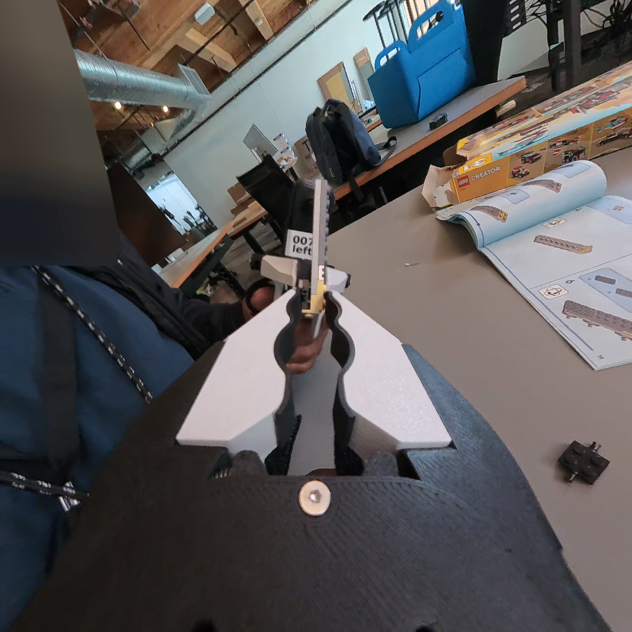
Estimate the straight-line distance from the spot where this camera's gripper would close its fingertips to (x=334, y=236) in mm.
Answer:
528

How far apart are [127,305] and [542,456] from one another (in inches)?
14.39

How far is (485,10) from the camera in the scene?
100.0cm

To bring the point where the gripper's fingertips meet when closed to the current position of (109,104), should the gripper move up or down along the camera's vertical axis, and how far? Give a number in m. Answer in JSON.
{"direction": "up", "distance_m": 3.255}

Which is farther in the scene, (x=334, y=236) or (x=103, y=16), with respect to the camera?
(x=103, y=16)

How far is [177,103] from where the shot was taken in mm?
4602

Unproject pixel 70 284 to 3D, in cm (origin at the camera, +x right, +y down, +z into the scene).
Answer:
(-21.9, -2.8, 23.6)

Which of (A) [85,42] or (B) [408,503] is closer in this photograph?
(B) [408,503]

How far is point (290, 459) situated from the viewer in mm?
254

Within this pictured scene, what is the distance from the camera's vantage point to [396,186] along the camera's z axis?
1094mm

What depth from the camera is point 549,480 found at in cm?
15.4

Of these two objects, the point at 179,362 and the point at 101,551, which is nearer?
the point at 101,551

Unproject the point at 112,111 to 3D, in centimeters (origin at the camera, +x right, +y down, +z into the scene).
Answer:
(-363.4, -366.3, 474.0)

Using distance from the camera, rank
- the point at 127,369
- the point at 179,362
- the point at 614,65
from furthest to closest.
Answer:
the point at 614,65 → the point at 179,362 → the point at 127,369

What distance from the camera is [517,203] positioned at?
30.2 cm

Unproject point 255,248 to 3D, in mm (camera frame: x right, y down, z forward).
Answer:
(-654, -725, 2855)

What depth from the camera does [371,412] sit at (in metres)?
0.071

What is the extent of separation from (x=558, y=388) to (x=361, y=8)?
23.835 feet

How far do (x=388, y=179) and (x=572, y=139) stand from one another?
30.18 inches

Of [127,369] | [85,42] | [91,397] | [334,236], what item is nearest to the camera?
[91,397]

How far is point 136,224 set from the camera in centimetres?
206.1

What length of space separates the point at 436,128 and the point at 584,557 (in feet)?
3.726

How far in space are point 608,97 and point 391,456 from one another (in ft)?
1.845

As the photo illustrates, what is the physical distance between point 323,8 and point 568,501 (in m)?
7.587

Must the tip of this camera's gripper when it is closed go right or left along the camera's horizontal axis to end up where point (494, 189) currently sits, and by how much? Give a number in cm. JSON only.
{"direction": "right", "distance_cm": 28.0}

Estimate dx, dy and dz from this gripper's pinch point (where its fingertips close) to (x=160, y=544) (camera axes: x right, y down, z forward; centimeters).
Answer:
(-2.4, 5.3, -10.9)

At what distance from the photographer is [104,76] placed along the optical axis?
290.8 centimetres
